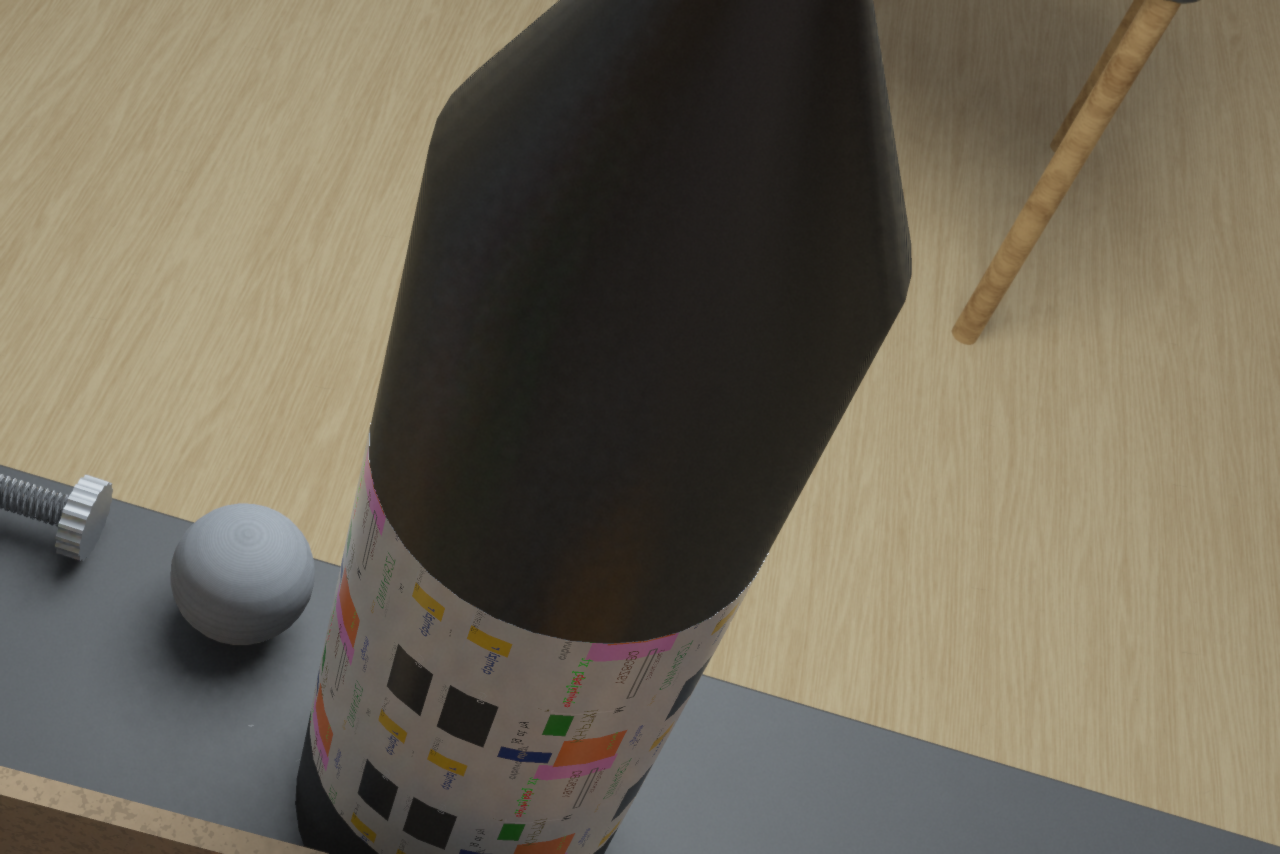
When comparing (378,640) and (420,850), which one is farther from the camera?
(420,850)

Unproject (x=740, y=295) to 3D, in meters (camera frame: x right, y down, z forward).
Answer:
(0.016, -0.021, 0.259)

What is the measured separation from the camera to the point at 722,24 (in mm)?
244

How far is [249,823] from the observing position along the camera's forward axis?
0.445 m

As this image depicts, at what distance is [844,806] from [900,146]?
4.840 ft

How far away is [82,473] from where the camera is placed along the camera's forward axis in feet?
4.384

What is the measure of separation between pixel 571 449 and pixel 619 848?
22.1 centimetres

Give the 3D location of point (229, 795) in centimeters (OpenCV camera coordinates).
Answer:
(-11.1, 10.0, 44.8)

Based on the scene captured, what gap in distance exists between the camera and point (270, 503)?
1.364 m

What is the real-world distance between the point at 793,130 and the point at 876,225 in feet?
0.093

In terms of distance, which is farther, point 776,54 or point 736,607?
point 736,607

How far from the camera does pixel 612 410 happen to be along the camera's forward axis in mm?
270

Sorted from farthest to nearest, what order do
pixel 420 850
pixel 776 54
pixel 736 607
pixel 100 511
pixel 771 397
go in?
1. pixel 100 511
2. pixel 420 850
3. pixel 736 607
4. pixel 771 397
5. pixel 776 54

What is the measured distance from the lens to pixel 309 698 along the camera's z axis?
473 millimetres

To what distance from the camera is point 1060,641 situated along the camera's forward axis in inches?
58.48

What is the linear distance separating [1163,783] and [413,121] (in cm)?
96.2

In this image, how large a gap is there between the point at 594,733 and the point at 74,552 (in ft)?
0.632

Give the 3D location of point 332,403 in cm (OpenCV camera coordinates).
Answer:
(-26.8, -2.0, 144.6)

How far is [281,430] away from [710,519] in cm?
116.2

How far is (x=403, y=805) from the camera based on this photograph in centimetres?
38.5

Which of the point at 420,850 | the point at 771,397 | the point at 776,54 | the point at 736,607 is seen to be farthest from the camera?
the point at 420,850

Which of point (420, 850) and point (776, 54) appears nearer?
point (776, 54)

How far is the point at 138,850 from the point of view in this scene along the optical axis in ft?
1.199
